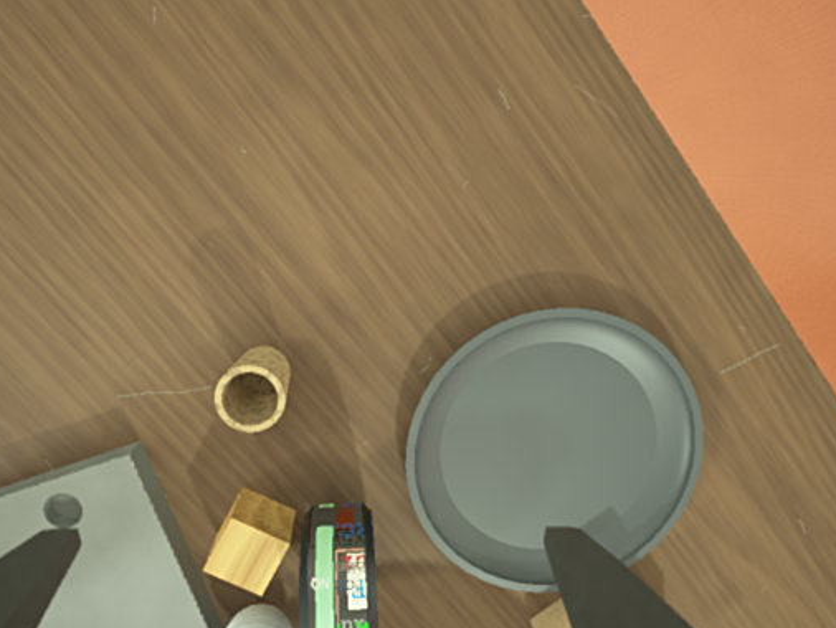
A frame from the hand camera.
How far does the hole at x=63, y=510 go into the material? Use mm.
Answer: 9 mm
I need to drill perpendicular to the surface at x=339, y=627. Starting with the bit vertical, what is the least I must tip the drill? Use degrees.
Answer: 16°
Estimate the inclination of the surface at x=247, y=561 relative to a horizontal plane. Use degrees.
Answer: 0°
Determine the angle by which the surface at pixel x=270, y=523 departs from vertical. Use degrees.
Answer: 0°
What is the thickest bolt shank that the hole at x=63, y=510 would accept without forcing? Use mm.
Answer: 20 mm
